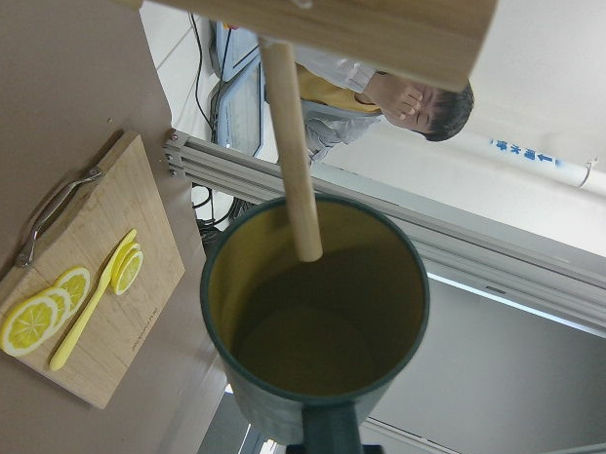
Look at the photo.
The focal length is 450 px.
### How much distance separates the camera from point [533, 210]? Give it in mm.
2493 mm

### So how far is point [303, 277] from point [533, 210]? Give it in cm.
261.3 cm

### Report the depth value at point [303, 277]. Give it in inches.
8.2 in

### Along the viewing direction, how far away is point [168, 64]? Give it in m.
0.725 m

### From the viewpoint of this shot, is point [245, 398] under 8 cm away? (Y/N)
N

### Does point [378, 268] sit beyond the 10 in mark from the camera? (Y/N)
N

